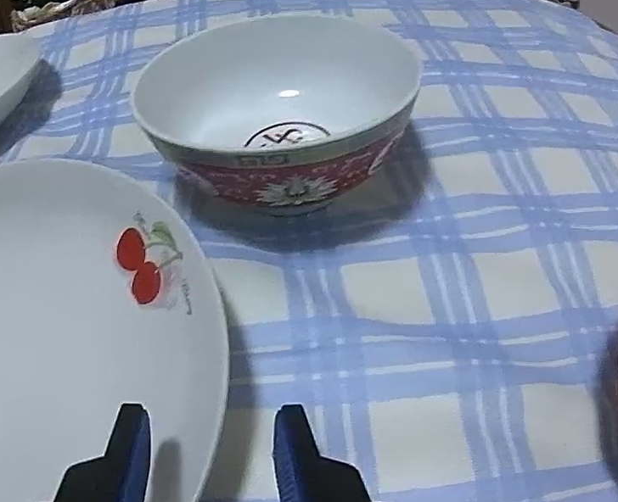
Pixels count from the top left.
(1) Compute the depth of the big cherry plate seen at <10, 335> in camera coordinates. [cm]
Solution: 16.6
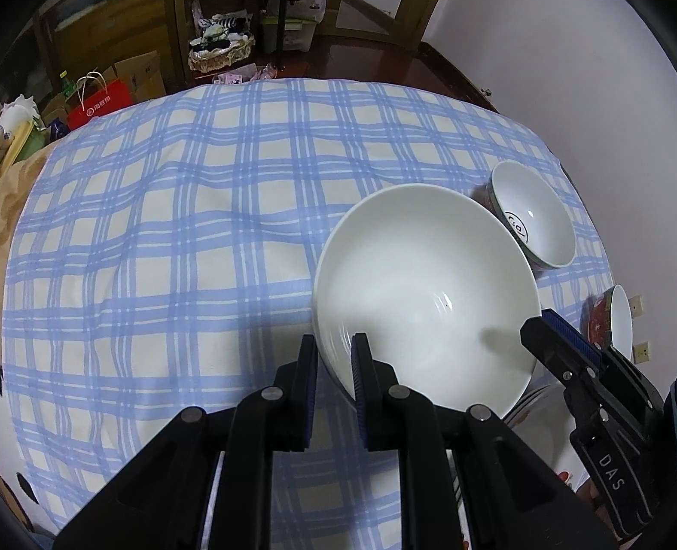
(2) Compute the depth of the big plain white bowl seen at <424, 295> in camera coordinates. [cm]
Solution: 16.9
